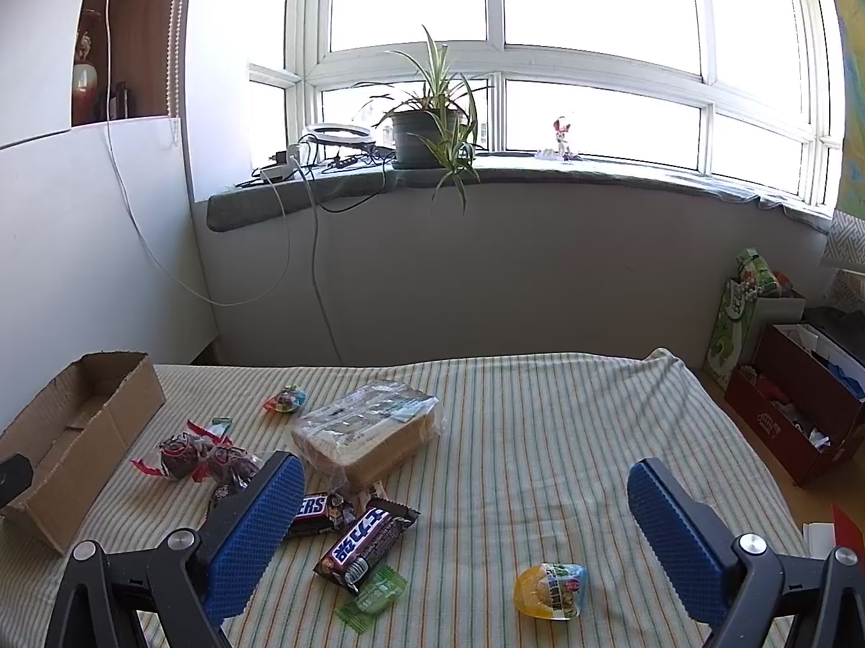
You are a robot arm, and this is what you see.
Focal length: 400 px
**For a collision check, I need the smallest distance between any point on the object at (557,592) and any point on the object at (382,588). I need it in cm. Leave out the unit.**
6.7

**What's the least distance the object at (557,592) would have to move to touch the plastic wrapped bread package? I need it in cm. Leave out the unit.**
13.1

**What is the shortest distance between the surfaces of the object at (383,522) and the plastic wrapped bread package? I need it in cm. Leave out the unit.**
1.9

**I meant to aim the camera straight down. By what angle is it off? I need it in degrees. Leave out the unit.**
64

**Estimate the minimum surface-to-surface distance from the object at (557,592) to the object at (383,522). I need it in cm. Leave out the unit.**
8.1

